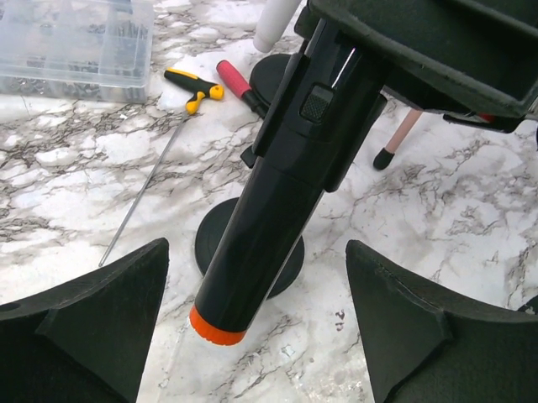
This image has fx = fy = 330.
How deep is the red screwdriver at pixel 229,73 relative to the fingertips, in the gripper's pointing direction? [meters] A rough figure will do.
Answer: around 0.32 meters
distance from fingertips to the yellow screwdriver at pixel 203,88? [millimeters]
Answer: around 317 millimeters
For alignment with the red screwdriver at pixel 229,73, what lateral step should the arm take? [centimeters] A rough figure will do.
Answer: 5 centimeters left
